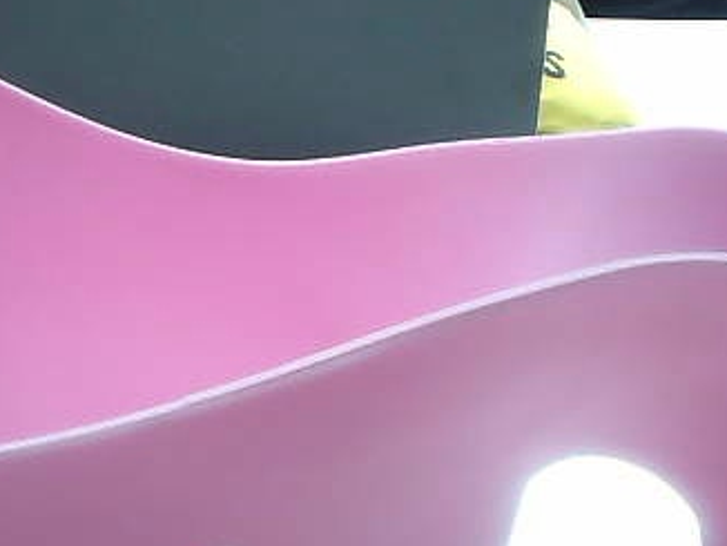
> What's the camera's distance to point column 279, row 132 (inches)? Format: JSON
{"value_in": 24.1}
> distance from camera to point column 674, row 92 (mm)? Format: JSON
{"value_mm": 973}
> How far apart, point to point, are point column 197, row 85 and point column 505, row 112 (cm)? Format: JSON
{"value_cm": 18.4}
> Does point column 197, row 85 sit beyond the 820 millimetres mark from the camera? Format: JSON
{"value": false}
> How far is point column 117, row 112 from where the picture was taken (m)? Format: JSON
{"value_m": 0.610}
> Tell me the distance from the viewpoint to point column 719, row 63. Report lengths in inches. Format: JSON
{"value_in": 42.2}
